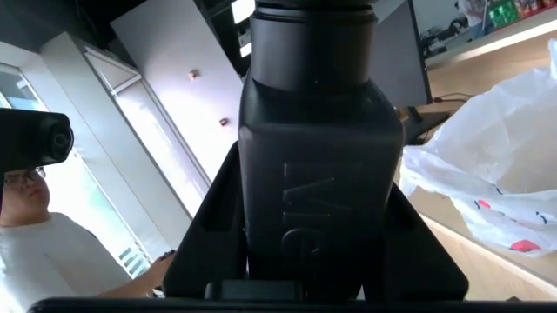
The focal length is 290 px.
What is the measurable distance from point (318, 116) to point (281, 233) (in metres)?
0.032

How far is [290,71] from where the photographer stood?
0.065m

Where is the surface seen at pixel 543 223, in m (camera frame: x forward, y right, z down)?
(0.273, 0.259, 0.065)

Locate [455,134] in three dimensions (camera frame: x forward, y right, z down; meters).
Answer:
(0.425, 0.270, -0.033)

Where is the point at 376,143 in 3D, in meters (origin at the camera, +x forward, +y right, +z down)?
(0.061, 0.021, -0.003)

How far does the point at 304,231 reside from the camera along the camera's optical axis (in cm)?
7.3

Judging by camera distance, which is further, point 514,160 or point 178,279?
point 514,160

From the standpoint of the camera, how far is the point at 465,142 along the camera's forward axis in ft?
1.400

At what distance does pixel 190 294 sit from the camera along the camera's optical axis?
0.209 feet

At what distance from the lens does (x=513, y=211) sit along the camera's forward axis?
28.2 centimetres

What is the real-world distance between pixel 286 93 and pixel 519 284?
428mm

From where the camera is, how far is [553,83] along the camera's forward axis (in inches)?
16.26

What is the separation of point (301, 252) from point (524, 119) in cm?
53.7

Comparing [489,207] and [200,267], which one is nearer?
[200,267]

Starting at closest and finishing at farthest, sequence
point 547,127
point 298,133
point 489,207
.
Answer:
1. point 298,133
2. point 489,207
3. point 547,127

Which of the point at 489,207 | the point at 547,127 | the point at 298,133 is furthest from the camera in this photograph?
the point at 547,127

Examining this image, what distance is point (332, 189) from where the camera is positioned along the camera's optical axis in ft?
0.216

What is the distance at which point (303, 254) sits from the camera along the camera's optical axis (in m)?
0.078

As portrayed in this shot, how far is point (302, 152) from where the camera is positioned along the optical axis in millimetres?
61

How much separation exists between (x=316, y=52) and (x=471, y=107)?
1.581 feet

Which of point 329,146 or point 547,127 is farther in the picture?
point 547,127

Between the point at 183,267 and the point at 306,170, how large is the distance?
38 mm
